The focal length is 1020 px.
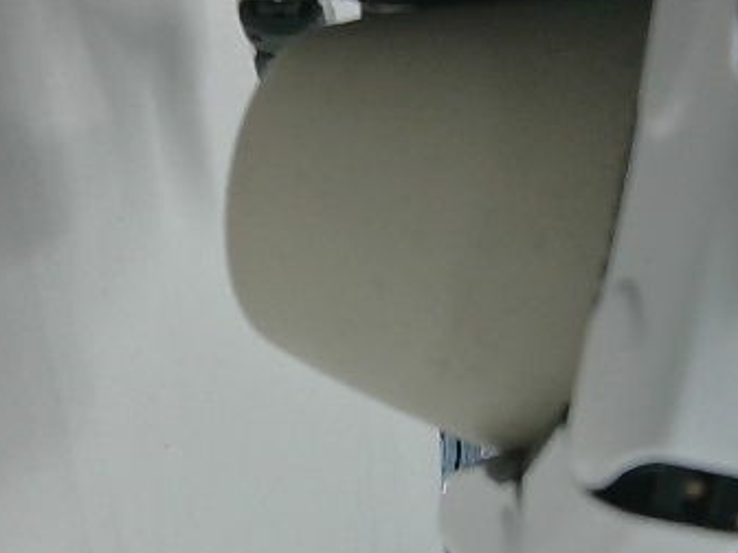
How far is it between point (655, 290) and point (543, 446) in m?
0.027

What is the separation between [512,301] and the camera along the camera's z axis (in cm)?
10.5

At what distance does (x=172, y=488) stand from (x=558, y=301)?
22.4 cm

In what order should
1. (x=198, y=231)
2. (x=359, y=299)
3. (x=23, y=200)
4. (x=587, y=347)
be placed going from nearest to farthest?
(x=587, y=347) → (x=359, y=299) → (x=23, y=200) → (x=198, y=231)

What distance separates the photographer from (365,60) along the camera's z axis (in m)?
0.121

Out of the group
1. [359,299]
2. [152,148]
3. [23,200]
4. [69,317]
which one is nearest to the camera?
[359,299]

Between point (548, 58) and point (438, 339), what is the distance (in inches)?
1.28

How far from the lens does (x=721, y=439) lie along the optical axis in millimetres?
80

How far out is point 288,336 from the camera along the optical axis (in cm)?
13.1

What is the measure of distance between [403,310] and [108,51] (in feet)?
0.547

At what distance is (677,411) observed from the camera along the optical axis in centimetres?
8.0

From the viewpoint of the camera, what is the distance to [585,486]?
8.9 cm

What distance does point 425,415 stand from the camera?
12.1cm

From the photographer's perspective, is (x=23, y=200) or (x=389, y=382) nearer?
(x=389, y=382)

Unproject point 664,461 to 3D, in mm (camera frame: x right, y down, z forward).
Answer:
(24, 15, 83)

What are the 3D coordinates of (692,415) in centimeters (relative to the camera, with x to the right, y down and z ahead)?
(2.6, 1.1, 8.0)

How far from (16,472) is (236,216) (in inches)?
5.10

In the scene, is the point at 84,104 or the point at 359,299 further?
the point at 84,104

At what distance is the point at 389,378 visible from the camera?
120mm

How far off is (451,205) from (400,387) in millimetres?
24

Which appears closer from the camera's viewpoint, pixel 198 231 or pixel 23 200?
pixel 23 200

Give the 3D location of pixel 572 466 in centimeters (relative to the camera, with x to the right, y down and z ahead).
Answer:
(1.8, 1.7, 8.9)

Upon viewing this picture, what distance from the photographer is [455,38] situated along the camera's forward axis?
0.114 m
